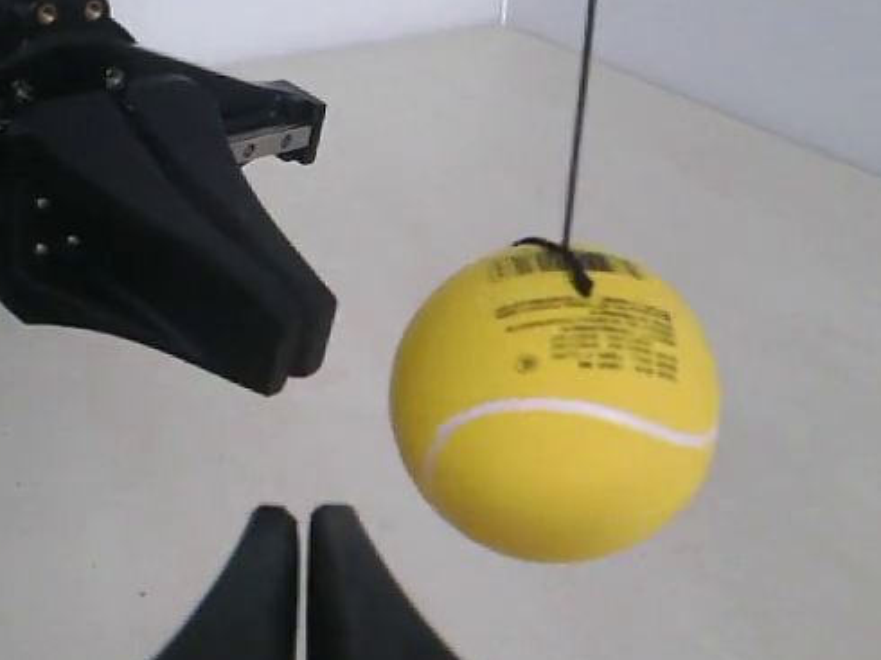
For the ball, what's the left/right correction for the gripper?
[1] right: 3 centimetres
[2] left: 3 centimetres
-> [1]
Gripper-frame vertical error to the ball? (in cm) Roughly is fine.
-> up: 2 centimetres
